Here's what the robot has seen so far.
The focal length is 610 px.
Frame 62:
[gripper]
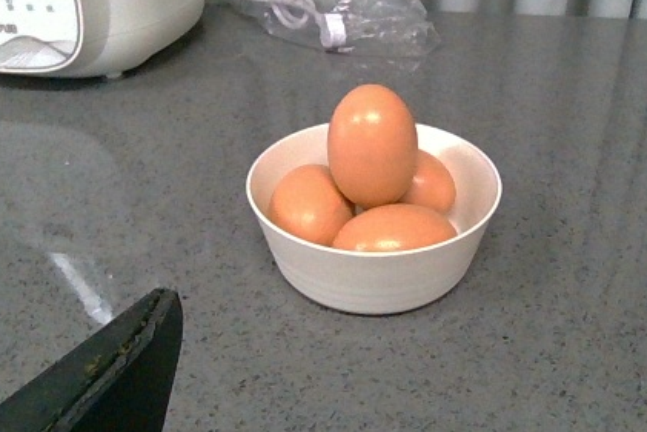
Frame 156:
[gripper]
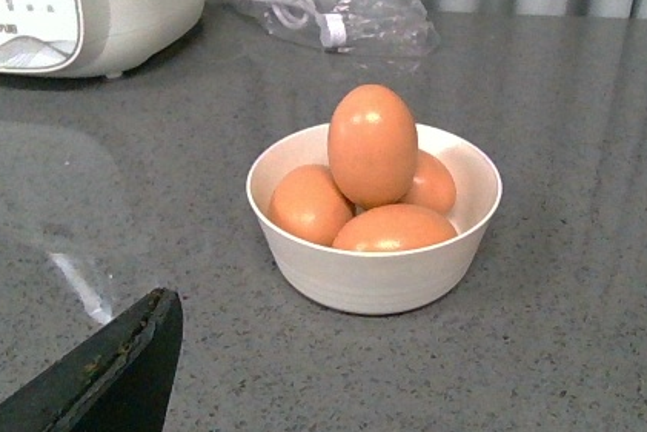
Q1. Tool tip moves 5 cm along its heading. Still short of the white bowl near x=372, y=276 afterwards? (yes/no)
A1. Yes

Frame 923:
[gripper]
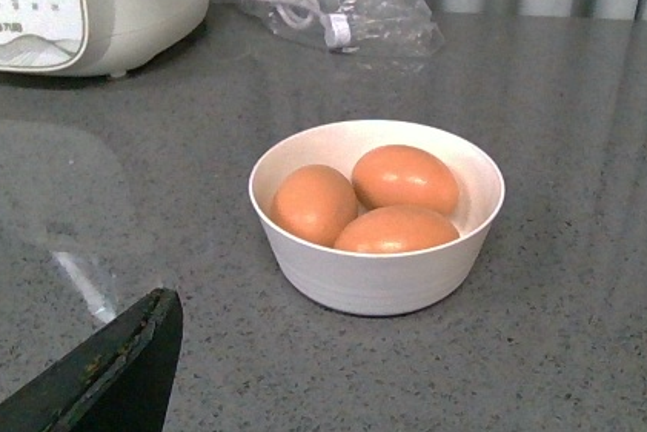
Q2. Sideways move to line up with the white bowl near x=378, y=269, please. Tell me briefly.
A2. Something like 0.5 cm to the left.

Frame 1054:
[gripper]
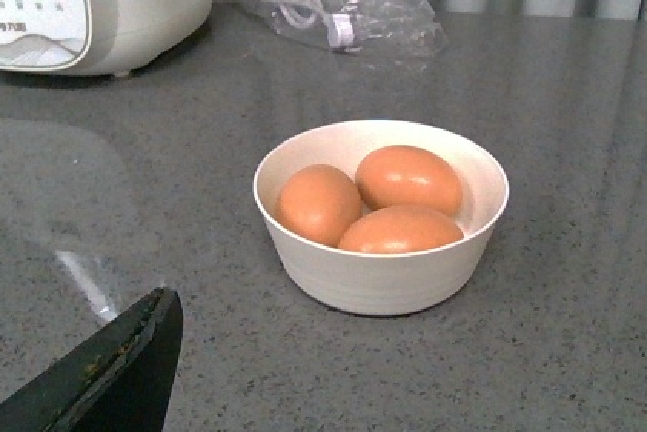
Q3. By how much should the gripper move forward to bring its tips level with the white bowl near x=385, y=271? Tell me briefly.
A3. About 11.5 cm along the axis.

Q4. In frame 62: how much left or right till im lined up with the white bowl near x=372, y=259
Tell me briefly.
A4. For the white bowl near x=372, y=259: 0.7 cm to the left.

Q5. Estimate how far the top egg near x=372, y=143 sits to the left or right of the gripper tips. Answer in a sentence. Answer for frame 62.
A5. That's 0.7 cm to the left.

